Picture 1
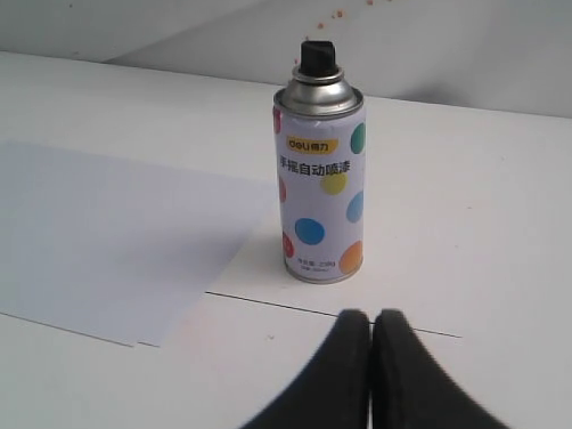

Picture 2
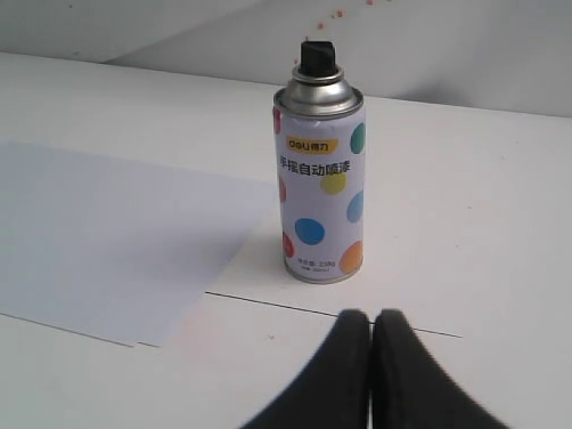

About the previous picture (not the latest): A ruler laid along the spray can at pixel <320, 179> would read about 0.17 m.
